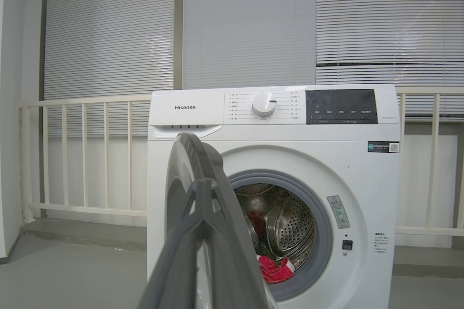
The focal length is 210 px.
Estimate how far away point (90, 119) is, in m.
1.27
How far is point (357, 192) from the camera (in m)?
0.46
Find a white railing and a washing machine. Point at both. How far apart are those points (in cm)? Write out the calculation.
White railing: pixel (406, 91), depth ≈ 93.9 cm
Washing machine: pixel (303, 139), depth ≈ 48.2 cm
Difference across the image ≈ 73.3 cm
Depth difference = 93.9 − 48.2 = 45.7 cm
Total distance = √(difference across the image² + depth difference²) = √(73.3² + 45.7²) = 86.4 cm
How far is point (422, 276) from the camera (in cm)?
103.1
